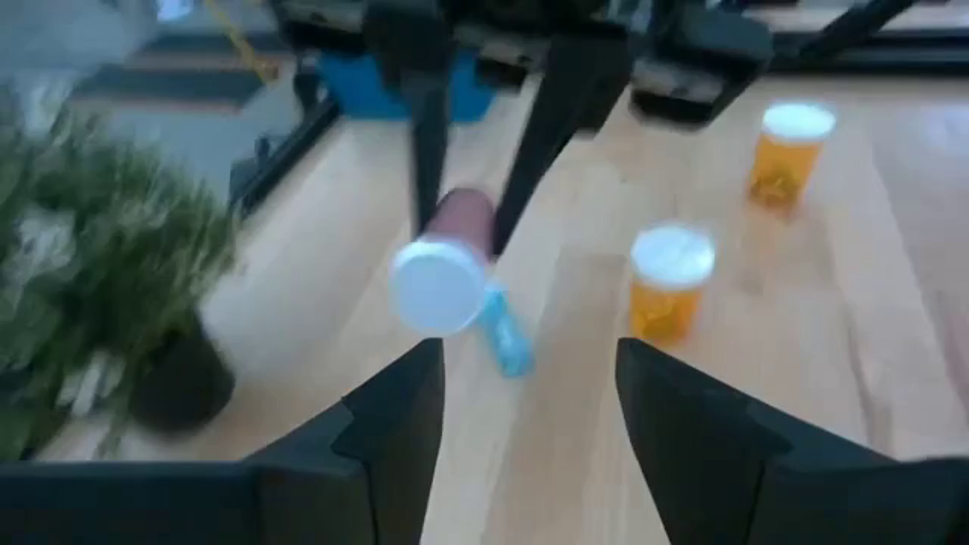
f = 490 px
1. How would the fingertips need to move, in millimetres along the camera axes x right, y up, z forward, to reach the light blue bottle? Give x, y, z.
(3, -22, 199)
